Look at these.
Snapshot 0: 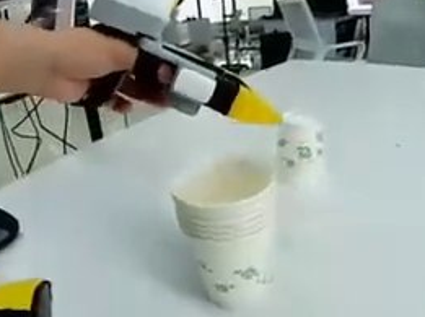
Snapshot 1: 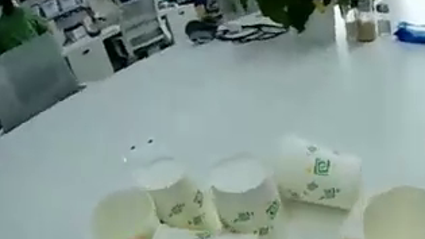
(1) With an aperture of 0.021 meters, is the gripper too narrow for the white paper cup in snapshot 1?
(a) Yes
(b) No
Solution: a
